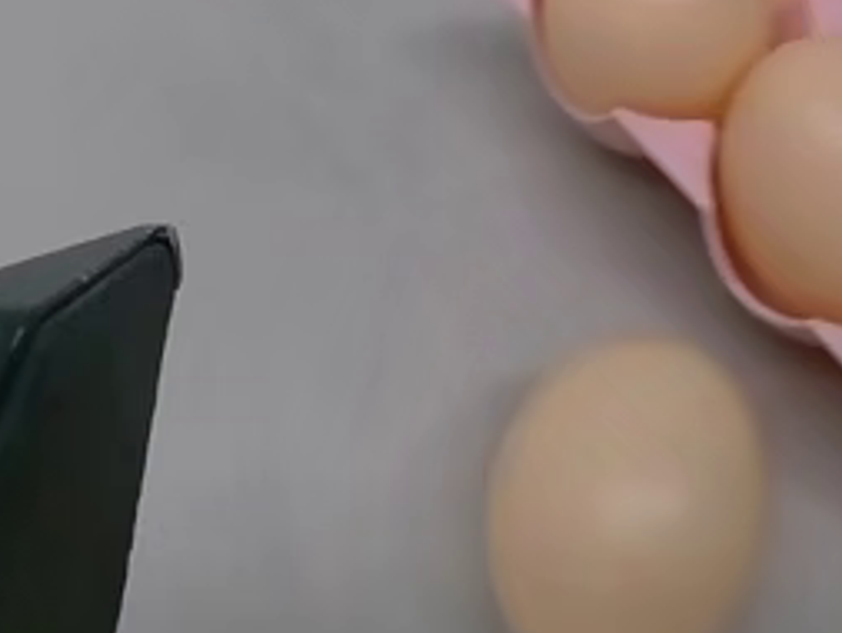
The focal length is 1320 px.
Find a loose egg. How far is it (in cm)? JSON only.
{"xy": [624, 511], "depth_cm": 16.4}
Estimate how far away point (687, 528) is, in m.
0.16
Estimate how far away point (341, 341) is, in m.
0.20
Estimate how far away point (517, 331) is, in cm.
20.7
